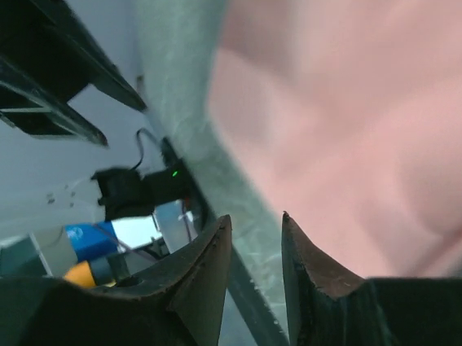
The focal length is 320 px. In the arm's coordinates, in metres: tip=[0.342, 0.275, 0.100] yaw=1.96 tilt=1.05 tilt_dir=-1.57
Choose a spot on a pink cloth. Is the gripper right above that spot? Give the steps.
Pink cloth: at (367, 105)
Going straight down, the gripper lands at: (364, 183)
Offset right in the picture ≈ -0.009 m
Offset up in the picture ≈ 0.041 m
Picture right, in the arm's axes = (cos(yaw), sin(yaw)) = (cos(1.96), sin(1.96)) = (-0.379, 0.925)
Picture up, in the arm's axes = (-sin(yaw), cos(yaw)) = (-0.925, -0.379)
Move = offset right × picture right + offset up × picture up = -0.009 × (-0.379, 0.925) + 0.041 × (-0.925, -0.379) = (-0.035, -0.024) m
New position = tip + move = (0.342, 0.275) + (-0.035, -0.024) = (0.307, 0.251) m
Length of the move = √((-0.035)² + (-0.024)²) = 0.042 m
Lined up (within 0.02 m)? 0.042 ≥ 0.02, so no
